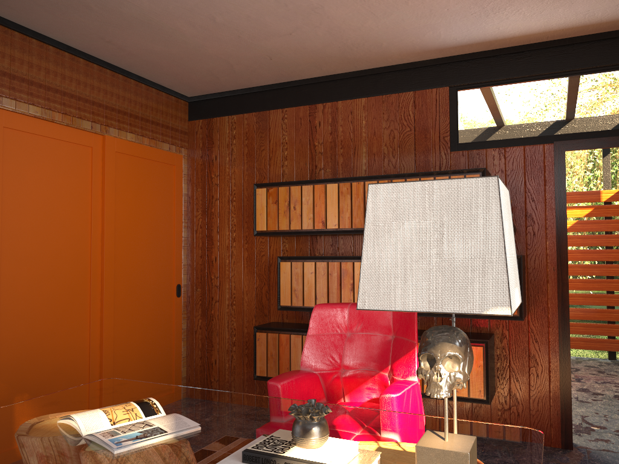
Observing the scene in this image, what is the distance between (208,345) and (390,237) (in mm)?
3597

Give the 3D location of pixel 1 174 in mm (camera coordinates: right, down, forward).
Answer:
(-1781, -330, 3100)

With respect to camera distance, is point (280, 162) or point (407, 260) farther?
point (280, 162)

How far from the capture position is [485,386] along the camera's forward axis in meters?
3.26

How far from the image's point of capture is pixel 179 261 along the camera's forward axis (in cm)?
450

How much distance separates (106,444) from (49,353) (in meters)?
2.06

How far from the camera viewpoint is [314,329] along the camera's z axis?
9.04ft

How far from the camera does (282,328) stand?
3.84m

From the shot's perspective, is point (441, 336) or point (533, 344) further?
point (533, 344)

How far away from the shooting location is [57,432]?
5.74 ft

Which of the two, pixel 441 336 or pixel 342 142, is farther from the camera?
pixel 342 142

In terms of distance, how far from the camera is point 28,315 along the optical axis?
128 inches

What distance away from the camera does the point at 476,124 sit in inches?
144

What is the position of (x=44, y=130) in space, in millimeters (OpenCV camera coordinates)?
(-1665, -640, 3368)

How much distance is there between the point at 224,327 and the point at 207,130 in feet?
5.45

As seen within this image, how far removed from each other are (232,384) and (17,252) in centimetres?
196

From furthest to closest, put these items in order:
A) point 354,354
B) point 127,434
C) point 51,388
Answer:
point 51,388 > point 354,354 > point 127,434

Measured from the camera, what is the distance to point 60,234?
3.47 metres

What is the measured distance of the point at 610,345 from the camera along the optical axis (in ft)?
19.9

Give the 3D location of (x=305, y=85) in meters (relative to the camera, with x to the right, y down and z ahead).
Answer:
(-0.03, -1.14, 4.17)

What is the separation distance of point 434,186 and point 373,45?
2.64 meters

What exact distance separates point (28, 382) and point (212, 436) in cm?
208

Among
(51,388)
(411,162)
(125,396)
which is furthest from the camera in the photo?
(411,162)
